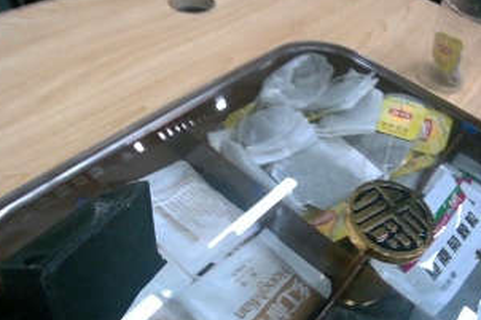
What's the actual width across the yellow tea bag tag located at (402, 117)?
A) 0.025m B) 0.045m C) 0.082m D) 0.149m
A)
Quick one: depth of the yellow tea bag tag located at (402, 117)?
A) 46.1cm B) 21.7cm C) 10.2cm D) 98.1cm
B)
